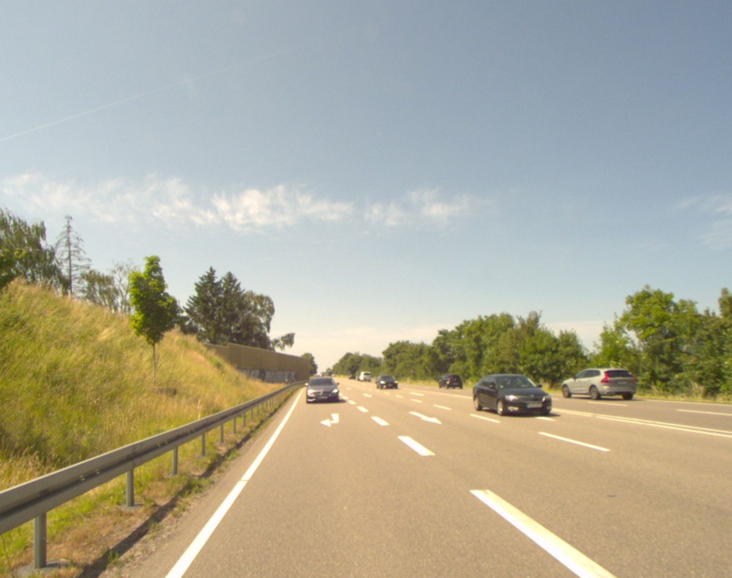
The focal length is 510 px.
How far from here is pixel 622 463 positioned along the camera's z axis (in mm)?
8803

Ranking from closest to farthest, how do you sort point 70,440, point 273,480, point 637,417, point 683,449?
point 273,480
point 683,449
point 70,440
point 637,417

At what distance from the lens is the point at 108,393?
14654 mm

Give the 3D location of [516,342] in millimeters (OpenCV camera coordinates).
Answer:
(14579, 5582, 51284)

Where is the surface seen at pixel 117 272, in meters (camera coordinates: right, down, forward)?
(-31.93, -1.93, 63.90)

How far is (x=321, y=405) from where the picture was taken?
87.8ft

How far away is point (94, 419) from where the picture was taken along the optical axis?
12850 mm

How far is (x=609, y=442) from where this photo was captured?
11.5 meters

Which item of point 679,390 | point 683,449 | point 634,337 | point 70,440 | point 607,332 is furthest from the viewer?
point 607,332

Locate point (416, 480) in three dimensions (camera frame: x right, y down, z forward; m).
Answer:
(0.76, 2.96, 7.57)

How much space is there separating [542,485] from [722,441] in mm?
6568

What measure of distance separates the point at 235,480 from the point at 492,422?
10330 mm

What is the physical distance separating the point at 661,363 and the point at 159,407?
29570 mm

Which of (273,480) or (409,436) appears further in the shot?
(409,436)

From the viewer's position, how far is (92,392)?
1380 centimetres

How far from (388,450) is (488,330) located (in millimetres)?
54311

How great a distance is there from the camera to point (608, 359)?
121ft

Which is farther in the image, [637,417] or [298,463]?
[637,417]

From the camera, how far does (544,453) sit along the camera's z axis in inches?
394

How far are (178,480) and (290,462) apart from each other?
2.46 meters

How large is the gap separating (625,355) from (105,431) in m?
32.5

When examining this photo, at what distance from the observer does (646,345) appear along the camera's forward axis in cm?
3390

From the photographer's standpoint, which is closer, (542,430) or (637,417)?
(542,430)
